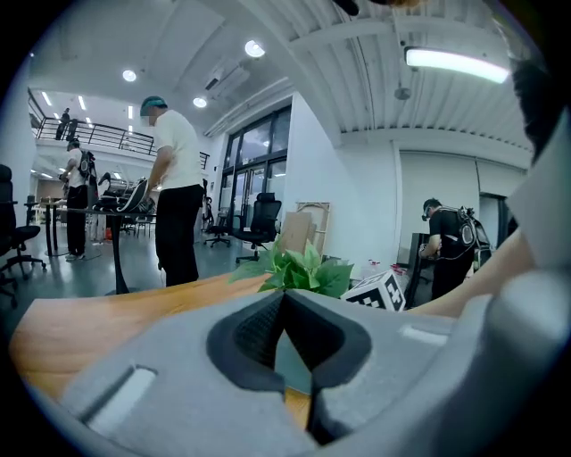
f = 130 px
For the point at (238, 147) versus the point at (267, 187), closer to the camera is the point at (267, 187).
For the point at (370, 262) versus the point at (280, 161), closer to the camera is the point at (370, 262).
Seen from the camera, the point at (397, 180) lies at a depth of 1.87 m.
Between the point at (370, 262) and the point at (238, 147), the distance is 5.60 m.
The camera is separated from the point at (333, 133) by 2.02 m.
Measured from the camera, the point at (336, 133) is 2.06 m away.
